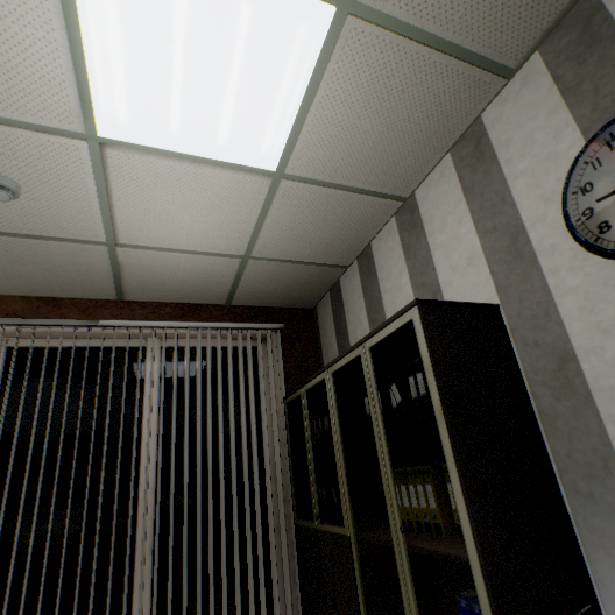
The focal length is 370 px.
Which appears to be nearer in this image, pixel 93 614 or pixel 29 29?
pixel 29 29

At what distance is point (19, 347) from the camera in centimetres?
347

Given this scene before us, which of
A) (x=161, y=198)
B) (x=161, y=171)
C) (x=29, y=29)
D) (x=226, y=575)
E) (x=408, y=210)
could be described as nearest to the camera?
(x=29, y=29)

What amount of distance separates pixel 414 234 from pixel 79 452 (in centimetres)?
328

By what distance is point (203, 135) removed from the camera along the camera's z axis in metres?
2.08

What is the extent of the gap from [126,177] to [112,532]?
2778 millimetres

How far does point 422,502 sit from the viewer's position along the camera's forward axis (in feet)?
6.29

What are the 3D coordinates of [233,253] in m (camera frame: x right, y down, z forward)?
(-0.60, -0.45, 3.16)

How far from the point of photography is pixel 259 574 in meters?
3.10

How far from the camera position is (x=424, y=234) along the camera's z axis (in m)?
2.55

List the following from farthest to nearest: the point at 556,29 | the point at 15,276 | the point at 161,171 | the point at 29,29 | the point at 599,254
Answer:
1. the point at 15,276
2. the point at 161,171
3. the point at 556,29
4. the point at 29,29
5. the point at 599,254

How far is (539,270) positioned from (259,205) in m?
1.80

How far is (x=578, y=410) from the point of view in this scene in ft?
4.98

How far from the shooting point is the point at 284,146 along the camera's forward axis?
2.19m

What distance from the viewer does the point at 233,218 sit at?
2743 millimetres

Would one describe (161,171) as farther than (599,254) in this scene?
Yes

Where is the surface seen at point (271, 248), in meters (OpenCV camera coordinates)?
(-0.29, -0.49, 3.15)

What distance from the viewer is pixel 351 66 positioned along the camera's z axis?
1.79 m

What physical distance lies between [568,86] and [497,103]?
42cm

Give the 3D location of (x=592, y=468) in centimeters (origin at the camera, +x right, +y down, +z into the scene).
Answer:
(118, 67, 145)

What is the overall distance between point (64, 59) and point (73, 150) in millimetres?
523

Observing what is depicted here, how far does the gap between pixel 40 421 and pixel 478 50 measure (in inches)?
160
